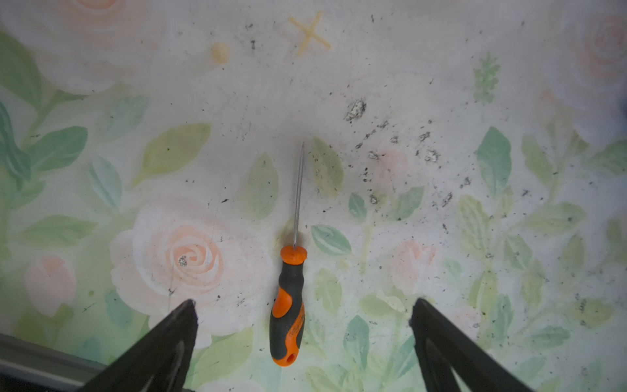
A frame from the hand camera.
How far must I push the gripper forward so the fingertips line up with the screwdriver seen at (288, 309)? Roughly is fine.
Looking down the gripper's axis, the fingertips are behind the screwdriver seen at (288, 309) by 4 centimetres.
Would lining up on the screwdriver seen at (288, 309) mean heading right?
Nope
